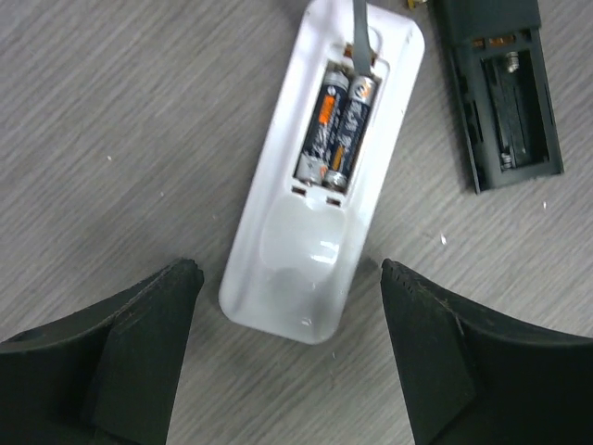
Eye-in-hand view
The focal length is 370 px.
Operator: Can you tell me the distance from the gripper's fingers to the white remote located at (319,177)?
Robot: 4.0 cm.
